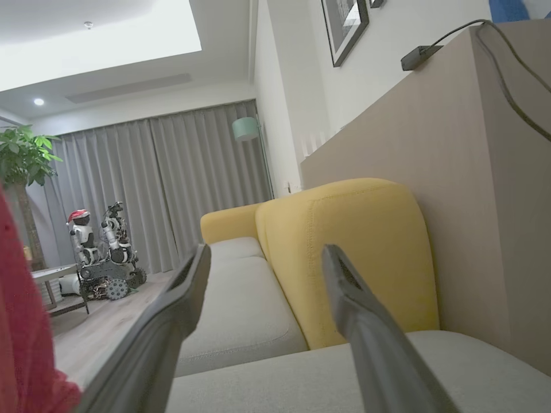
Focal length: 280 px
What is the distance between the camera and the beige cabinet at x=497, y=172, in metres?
0.498m
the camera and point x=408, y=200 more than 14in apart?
yes
